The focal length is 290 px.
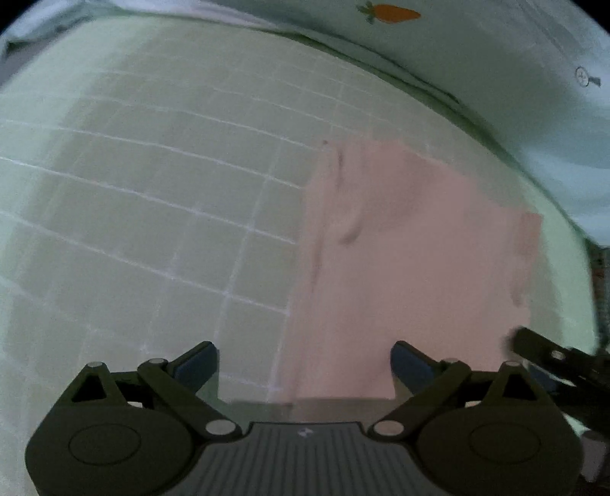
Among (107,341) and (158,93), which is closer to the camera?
(107,341)

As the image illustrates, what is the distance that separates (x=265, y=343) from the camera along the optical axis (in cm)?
18.6

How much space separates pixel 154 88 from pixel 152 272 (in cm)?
22.6

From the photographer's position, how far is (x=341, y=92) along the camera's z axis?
1.039ft

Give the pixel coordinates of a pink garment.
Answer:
(412, 244)

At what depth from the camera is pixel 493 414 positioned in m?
0.054

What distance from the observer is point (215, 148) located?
23.1 cm

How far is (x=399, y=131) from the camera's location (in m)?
0.318

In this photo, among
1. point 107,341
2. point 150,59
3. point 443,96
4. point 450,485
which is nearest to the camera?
point 450,485

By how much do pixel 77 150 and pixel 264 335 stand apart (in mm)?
250

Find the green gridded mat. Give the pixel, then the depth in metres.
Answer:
(153, 191), 0.200 metres

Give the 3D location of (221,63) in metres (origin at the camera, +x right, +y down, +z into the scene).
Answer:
(-0.105, -0.267, 0.281)

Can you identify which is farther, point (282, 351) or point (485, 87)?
point (485, 87)

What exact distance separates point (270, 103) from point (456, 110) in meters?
0.279

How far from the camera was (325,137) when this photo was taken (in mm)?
273

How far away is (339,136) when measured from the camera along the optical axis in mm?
279

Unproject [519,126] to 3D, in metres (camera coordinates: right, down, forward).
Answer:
(0.325, -0.215, 0.287)

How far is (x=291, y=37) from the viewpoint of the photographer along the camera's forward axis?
314mm

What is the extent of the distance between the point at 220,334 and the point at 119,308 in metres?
0.076
